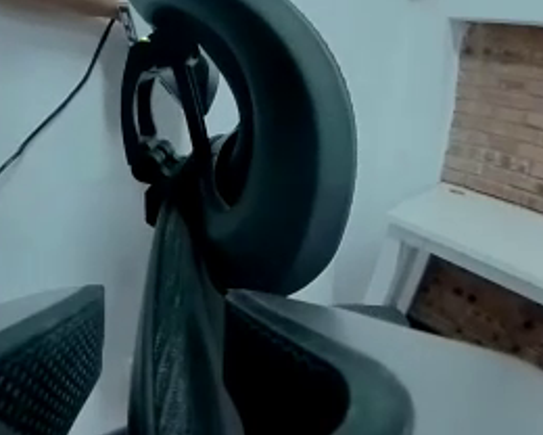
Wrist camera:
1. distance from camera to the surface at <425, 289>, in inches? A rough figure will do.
64
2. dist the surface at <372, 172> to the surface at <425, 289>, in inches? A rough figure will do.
30
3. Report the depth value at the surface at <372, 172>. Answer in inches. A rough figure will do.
48
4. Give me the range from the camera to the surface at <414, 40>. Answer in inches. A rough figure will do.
45
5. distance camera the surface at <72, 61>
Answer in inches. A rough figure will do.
15
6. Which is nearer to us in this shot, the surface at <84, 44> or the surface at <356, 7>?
surface at <84, 44>
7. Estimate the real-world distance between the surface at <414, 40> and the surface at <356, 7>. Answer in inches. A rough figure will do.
15
